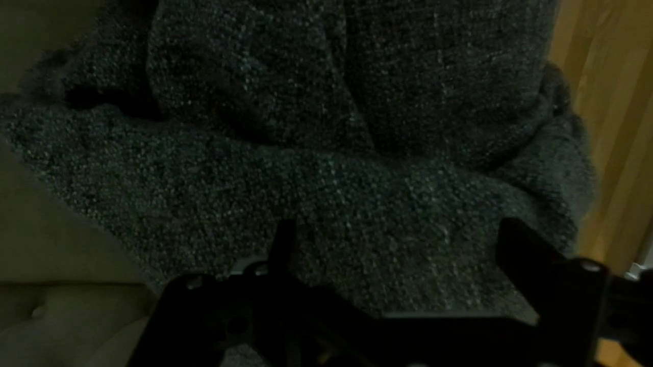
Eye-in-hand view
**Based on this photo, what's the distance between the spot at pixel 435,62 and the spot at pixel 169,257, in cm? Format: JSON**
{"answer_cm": 17.4}

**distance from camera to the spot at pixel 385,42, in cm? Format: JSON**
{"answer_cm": 19.1}

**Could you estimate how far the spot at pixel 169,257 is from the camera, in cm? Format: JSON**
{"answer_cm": 19.4}

